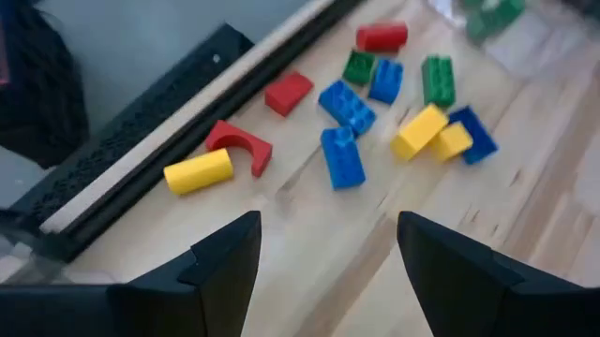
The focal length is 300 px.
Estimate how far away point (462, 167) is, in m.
0.36
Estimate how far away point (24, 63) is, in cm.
87.3
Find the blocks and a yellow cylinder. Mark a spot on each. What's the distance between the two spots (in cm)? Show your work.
Blocks: at (349, 107), depth ~ 34.1 cm
Yellow cylinder: at (198, 170), depth ~ 28.7 cm
Offset across the image ~ 16.7 cm
Depth offset = 34.1 - 28.7 = 5.4 cm
Straight-line distance = sqrt(offset across the image**2 + depth offset**2) = sqrt(16.7**2 + 5.4**2) = 17.6 cm
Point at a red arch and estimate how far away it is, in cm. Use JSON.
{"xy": [239, 144], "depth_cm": 31.9}
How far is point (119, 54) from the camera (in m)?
1.29
